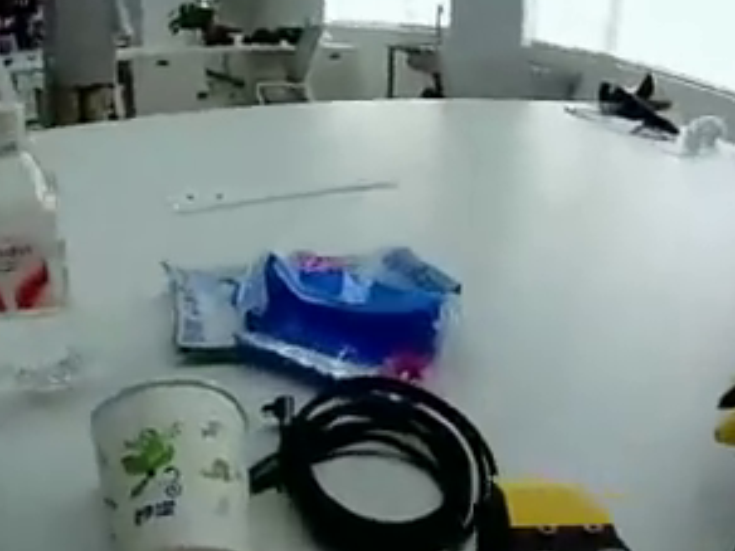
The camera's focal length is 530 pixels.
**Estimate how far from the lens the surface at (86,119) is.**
About 2532 millimeters.

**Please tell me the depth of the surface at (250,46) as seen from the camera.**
About 3207 millimeters.

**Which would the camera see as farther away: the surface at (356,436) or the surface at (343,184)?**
The surface at (343,184).

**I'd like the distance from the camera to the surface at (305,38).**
About 3123 millimeters.

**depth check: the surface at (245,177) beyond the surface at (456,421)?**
Yes.

